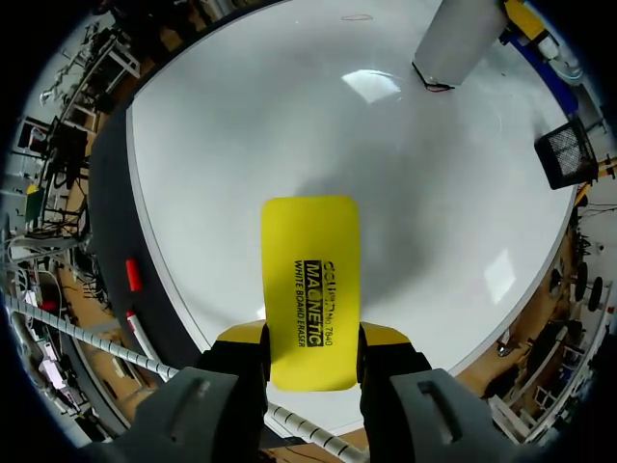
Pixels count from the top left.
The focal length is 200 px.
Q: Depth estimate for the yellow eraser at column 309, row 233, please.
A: 0.086 m
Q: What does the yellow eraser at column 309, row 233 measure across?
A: 0.043 m
